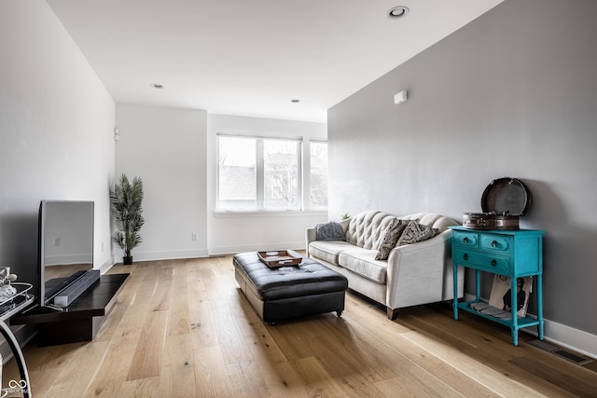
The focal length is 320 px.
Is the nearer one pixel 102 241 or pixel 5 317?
pixel 5 317

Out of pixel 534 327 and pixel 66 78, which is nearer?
pixel 534 327

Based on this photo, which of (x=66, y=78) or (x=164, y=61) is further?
(x=164, y=61)

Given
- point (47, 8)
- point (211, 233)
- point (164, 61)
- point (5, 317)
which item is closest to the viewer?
point (5, 317)

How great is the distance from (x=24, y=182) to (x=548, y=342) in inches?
156

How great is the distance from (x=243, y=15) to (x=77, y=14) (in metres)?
1.44

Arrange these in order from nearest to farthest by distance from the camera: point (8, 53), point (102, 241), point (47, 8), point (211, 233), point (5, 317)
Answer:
point (5, 317), point (8, 53), point (47, 8), point (102, 241), point (211, 233)

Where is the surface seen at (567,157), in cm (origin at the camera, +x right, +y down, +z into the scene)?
(189, -29, 228)

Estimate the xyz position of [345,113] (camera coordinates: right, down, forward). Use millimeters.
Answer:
(762, -1388, 5242)

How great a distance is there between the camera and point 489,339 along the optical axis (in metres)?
2.41

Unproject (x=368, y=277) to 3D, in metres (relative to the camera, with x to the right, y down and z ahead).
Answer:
(0.67, 0.74, 3.07)

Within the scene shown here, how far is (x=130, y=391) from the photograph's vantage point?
5.80ft

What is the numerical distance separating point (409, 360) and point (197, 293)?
2.40 m

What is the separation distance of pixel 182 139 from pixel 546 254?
5315mm

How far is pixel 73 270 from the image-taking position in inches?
105

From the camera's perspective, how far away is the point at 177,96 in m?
5.04

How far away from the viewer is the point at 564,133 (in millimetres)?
2303

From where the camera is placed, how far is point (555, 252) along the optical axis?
2371 mm

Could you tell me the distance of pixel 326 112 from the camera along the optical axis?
599 cm

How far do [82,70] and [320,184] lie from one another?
4516mm

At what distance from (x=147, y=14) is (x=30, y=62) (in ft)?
3.27

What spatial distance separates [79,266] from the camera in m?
2.78

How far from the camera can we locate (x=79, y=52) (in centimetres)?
349
